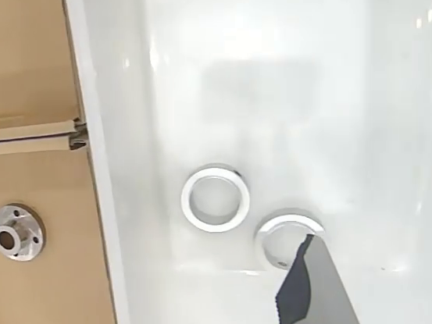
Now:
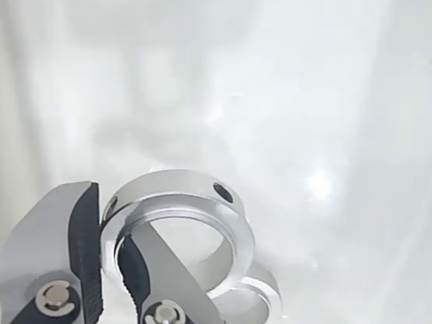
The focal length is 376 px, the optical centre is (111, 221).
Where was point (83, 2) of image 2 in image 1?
[188, 42]
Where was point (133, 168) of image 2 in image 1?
[216, 141]
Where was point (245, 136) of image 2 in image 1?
[289, 114]
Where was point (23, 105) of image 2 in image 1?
[148, 104]
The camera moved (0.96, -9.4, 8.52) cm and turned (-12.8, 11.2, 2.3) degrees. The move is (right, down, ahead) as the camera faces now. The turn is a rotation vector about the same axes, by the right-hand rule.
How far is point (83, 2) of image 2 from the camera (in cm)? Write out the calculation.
Match in image 1: (188, 42)
Lens distortion: small
Corrected for the turn = (188, 42) rotated by (12.8, -11.2, -2.3) degrees = (109, -72)
Disparity in y = -72 - 2 = -74 px
Pixels from centre = -72 - 221 = -293 px
Depth = (focal length * move down - pixels from centre * move ahead) / disparity = (376 * (-9.4) - (-293) * 8.52) / (-74) = (-3534.4 - (-2496.36)) / (-74) = -1038.04 / (-74) = 14.0 cm
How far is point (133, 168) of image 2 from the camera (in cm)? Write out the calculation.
Match in image 1: (216, 141)
Lens distortion: small
Corrected for the turn = (216, 141) rotated by (12.8, -11.2, -2.3) degrees = (140, 49)
Disparity in y = 49 - 168 = -119 px
Pixels from centre = 49 - 221 = -172 px
Depth = (focal length * move down - pixels from centre * move ahead) / disparity = (376 * (-9.4) - (-172) * 8.52) / (-119) = (-3534.4 - (-1465.44)) / (-119) = -2068.96 / (-119) = 17.4 cm
